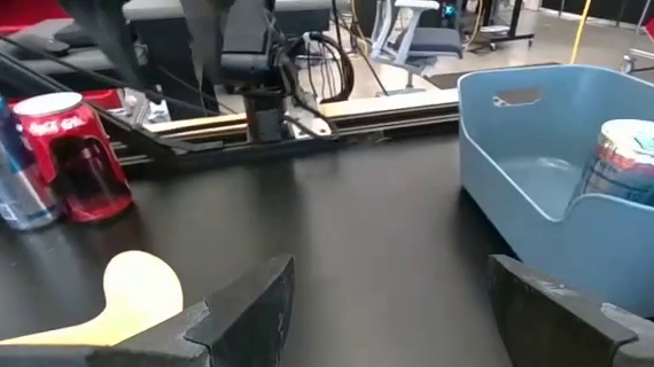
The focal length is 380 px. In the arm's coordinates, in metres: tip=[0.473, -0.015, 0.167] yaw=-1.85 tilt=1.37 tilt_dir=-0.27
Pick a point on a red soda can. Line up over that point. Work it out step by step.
Red soda can: at (65, 137)
Going straight down, the gripper lands: below the image
Error right in the image: about -0.283 m
Error up in the image: about 0.243 m
Image right, in the arm's axes = (cos(yaw), sin(yaw)) = (cos(-1.85), sin(-1.85)) = (-0.276, -0.961)
Image up, in the arm's axes = (-sin(yaw), cos(yaw)) = (0.961, -0.276)
Move = error right * image right + error up * image up = -0.283 * (-0.276, -0.961) + 0.243 * (0.961, -0.276) = (0.312, 0.205) m
New position = tip + move = (0.473, -0.015) + (0.312, 0.205) = (0.785, 0.190) m
Distance to move = sqrt(0.312^2 + 0.205^2) = 0.373 m
Already lined up (within 0.02 m)? 0.373 >= 0.02, so no
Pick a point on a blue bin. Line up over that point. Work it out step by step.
Blue bin: at (627, 250)
Going straight down, the gripper lands: below the image
Error right in the image: about 0.156 m
Error up in the image: about 0.100 m
Image right, in the arm's axes = (cos(yaw), sin(yaw)) = (cos(-1.85), sin(-1.85)) = (-0.276, -0.961)
Image up, in the arm's axes = (-sin(yaw), cos(yaw)) = (0.961, -0.276)
Move = error right * image right + error up * image up = 0.156 * (-0.276, -0.961) + 0.100 * (0.961, -0.276) = (0.053, -0.178) m
New position = tip + move = (0.473, -0.015) + (0.053, -0.178) = (0.526, -0.193) m
Distance to move = sqrt(0.053^2 + (-0.178)^2) = 0.186 m
Already lined up (within 0.02 m)? 0.186 >= 0.02, so no
